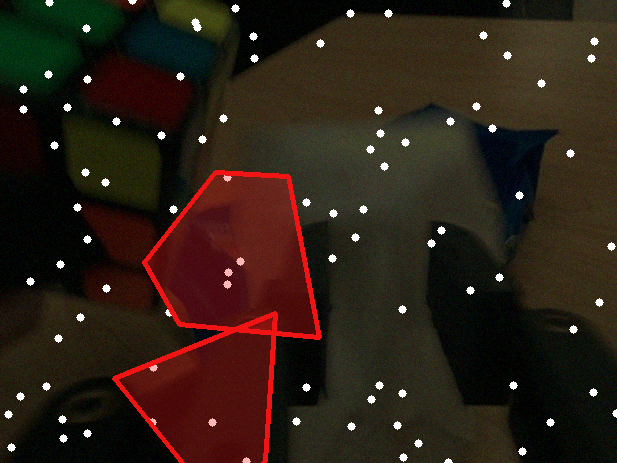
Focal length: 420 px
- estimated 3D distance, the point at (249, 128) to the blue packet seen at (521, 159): 10.5 in
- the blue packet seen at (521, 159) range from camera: 7.9 in
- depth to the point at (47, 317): 11.2 in
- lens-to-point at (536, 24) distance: 15.5 in
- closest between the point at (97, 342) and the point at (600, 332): the point at (600, 332)
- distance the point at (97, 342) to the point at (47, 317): 2.2 in
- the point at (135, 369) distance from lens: 9.0 in
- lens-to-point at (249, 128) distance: 15.9 in
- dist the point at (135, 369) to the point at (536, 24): 17.9 in
